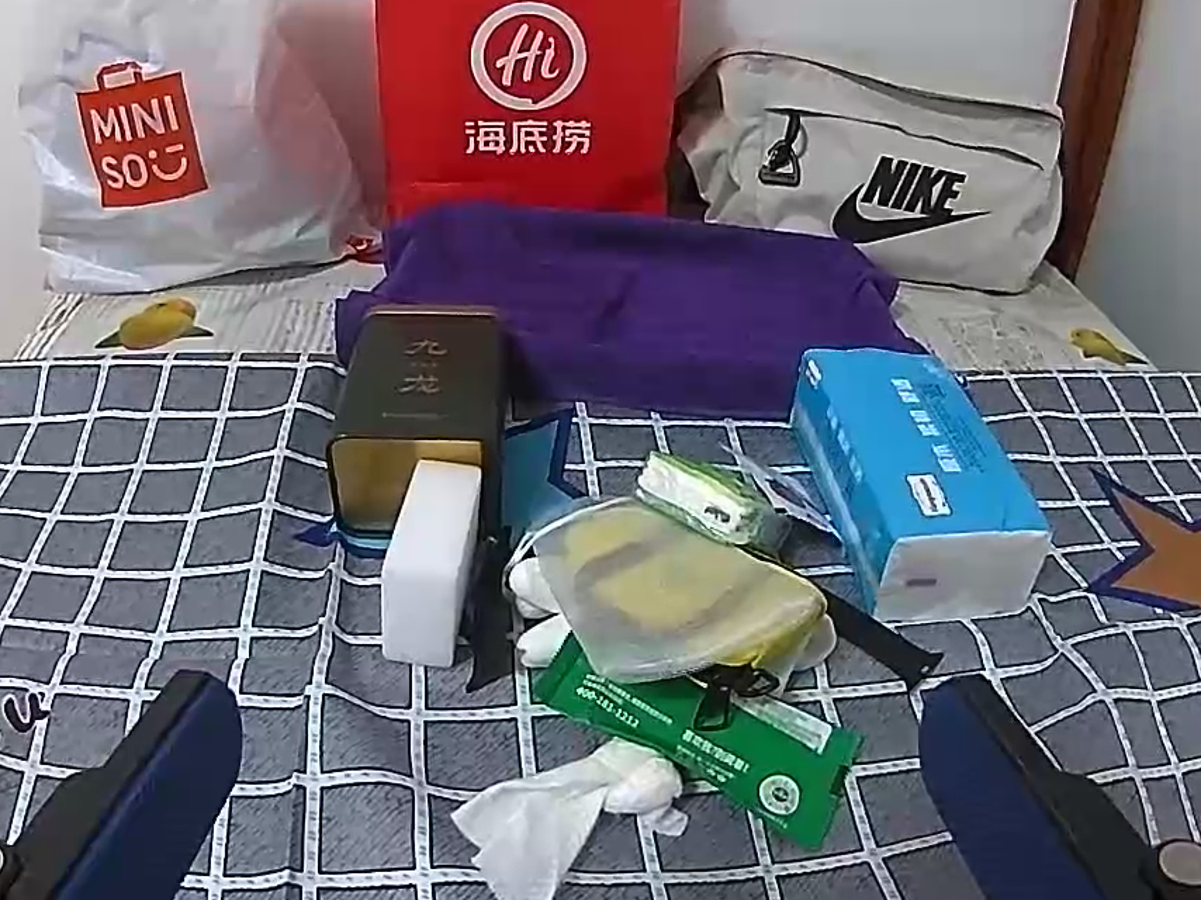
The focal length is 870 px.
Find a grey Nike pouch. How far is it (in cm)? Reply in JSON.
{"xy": [878, 168], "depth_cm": 64.3}
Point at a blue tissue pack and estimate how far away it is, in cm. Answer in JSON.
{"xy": [920, 484], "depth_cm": 37.7}
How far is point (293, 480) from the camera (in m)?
0.43
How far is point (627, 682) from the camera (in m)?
0.29
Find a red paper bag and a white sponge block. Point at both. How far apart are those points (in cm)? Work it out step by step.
Red paper bag: at (529, 55), depth ≈ 59.6 cm
White sponge block: at (435, 561), depth ≈ 33.0 cm
Difference in the image plane ≈ 33.3 cm
Depth difference = 59.6 − 33.0 = 26.6 cm
Distance = √(difference in the image plane² + depth difference²) = √(33.3² + 26.6²) = 42.6 cm
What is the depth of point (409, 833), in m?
0.28
